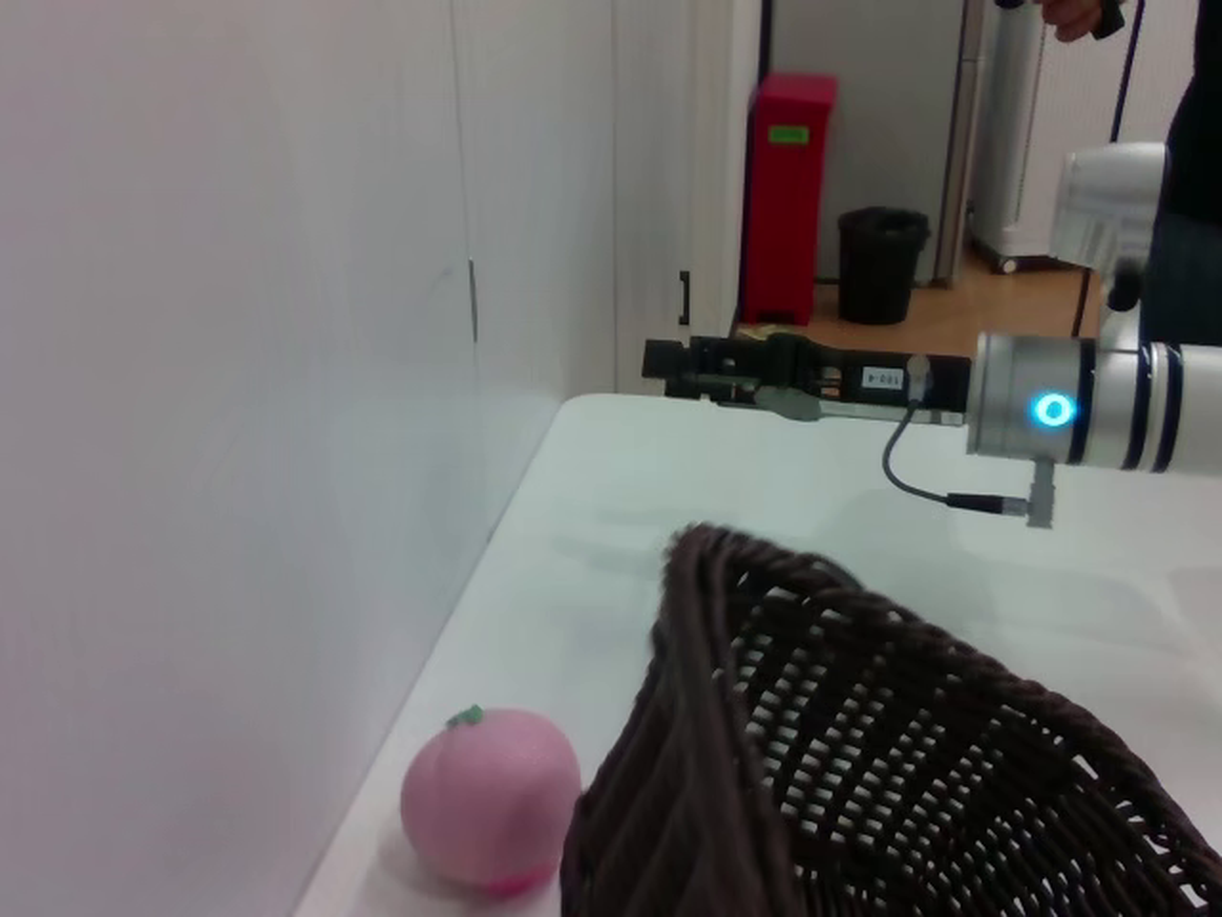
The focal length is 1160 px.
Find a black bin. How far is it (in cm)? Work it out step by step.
Location: (884, 239)
Edge pixels: (884, 209), (884, 323)
Size in pixels = 323 − 209 = 114 px
Physical size ≈ 22.4 cm
Distance from the camera = focal length × physical size ÷ size in pixels = 1160 × 22.4 ÷ 114 = 227.9 cm
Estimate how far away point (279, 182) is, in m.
0.357
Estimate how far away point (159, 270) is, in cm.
29.6
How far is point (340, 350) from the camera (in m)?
0.414
